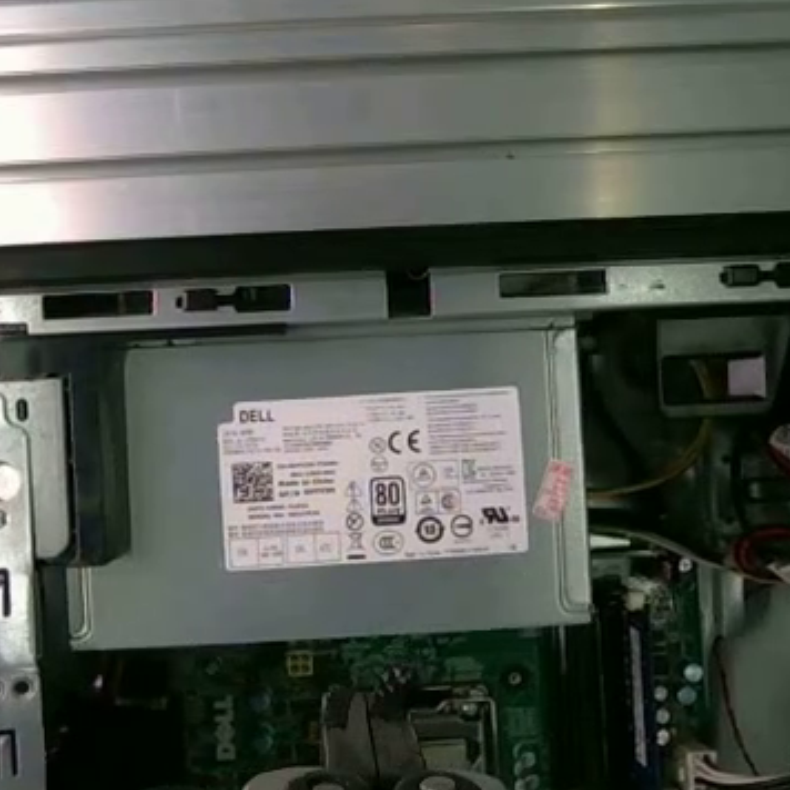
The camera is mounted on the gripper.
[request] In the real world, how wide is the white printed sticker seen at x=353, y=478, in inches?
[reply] 1.6 in
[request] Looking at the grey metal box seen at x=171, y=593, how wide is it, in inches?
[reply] 3.0 in
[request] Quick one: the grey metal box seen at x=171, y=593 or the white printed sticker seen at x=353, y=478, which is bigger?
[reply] the grey metal box
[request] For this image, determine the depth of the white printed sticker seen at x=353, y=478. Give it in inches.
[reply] 8.8 in
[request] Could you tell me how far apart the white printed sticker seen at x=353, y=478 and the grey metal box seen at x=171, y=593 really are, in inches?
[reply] 2.1 in
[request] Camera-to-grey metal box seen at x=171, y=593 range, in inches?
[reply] 8.7 in
